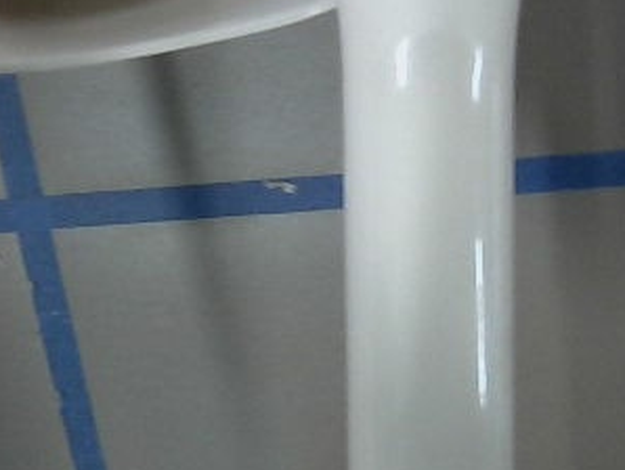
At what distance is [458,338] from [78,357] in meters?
0.172

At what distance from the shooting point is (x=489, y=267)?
0.138 metres

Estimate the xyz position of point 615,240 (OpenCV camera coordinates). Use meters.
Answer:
(0.080, 0.001, 0.251)

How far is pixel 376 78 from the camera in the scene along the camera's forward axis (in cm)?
13.8

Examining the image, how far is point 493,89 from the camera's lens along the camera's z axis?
137 mm

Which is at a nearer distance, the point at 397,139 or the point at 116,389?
the point at 397,139

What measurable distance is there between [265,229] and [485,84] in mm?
131

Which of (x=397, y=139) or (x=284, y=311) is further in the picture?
(x=284, y=311)

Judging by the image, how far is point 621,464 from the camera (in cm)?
28.1

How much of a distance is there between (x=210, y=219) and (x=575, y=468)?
13.0 centimetres

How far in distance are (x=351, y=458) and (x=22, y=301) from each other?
0.158m

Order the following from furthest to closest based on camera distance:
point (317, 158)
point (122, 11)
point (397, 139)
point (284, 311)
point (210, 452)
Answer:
point (210, 452), point (284, 311), point (317, 158), point (122, 11), point (397, 139)

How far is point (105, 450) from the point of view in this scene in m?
0.297

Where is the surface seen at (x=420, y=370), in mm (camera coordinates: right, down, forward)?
(15, 19, 138)

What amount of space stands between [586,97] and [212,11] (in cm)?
9.3

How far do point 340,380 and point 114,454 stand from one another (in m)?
0.074

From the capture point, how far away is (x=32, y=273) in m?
0.274

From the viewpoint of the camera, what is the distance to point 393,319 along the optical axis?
138 millimetres

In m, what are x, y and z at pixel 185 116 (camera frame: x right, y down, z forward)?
(-0.032, -0.030, 0.249)

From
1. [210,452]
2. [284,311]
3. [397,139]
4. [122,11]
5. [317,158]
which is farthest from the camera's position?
[210,452]

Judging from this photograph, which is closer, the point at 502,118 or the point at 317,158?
the point at 502,118

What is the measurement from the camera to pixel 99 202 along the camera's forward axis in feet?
0.860

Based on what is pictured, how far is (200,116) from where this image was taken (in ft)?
0.815
